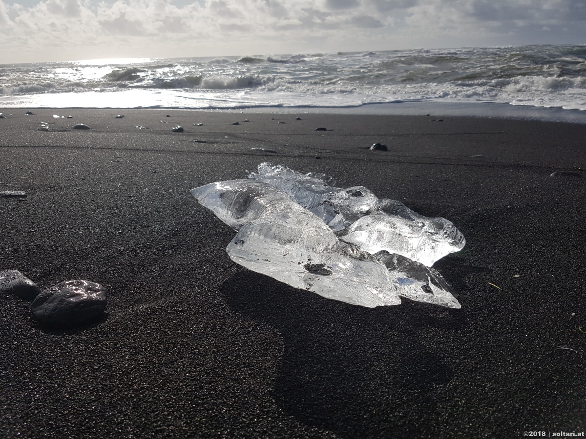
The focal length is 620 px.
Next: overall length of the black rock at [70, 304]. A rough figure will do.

0.08 meters

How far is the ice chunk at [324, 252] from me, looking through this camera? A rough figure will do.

0.73 meters

